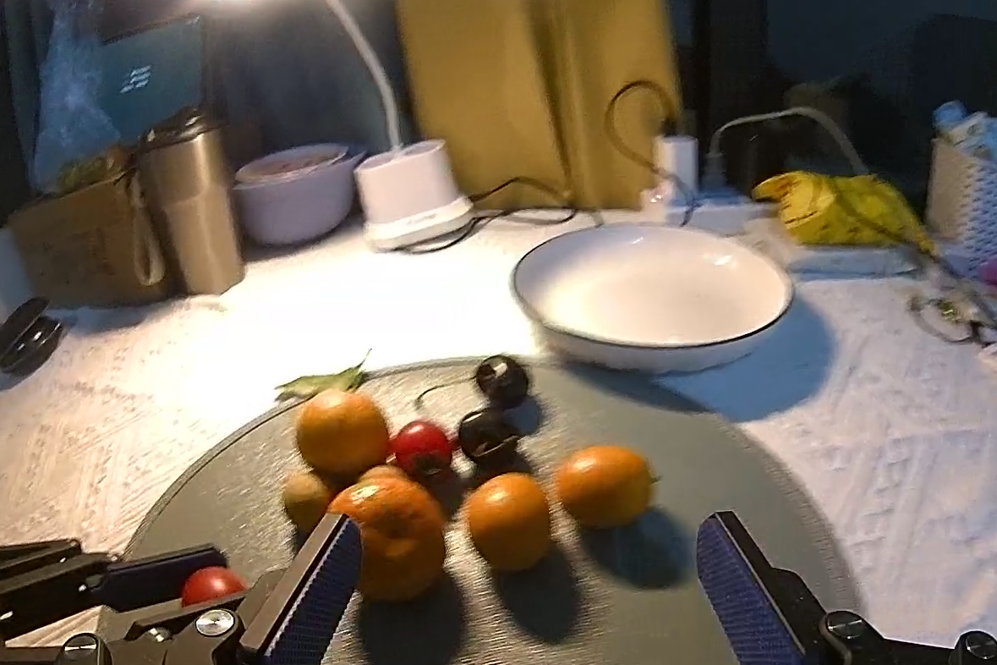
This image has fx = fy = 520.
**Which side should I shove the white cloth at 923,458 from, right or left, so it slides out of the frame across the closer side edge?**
Left.

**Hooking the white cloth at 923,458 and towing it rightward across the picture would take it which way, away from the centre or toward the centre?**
Away from the centre.

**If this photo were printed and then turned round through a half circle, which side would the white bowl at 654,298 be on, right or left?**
Left.

